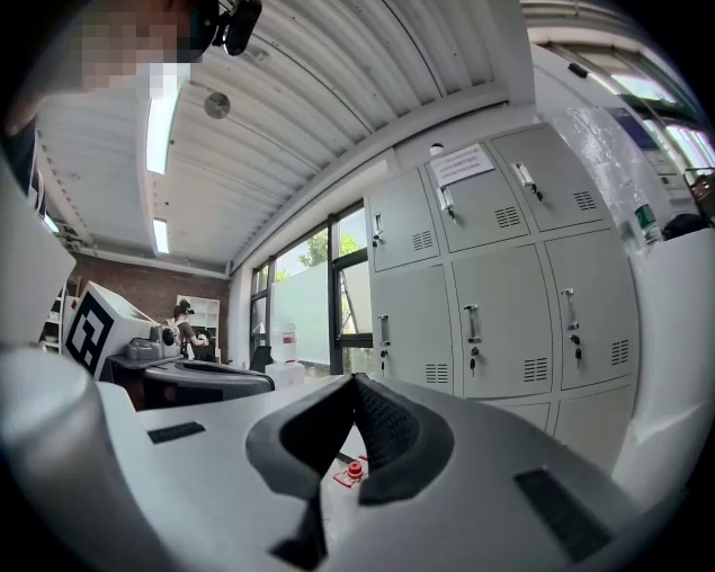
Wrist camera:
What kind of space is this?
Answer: It's an indoor room with a ribbed white ceiling, grey metal lockers and tall windows.
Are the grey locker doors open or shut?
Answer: Shut
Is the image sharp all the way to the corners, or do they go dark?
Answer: Corners go dark
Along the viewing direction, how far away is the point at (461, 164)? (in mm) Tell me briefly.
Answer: Roughly 509 mm.
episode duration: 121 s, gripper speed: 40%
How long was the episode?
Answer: 121 s
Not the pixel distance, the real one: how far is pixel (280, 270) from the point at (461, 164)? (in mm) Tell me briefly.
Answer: That's roughly 2942 mm.
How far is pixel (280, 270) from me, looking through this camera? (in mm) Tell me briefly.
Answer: About 2867 mm from the camera.
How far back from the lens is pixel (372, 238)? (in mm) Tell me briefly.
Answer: Roughly 719 mm from the viewpoint.
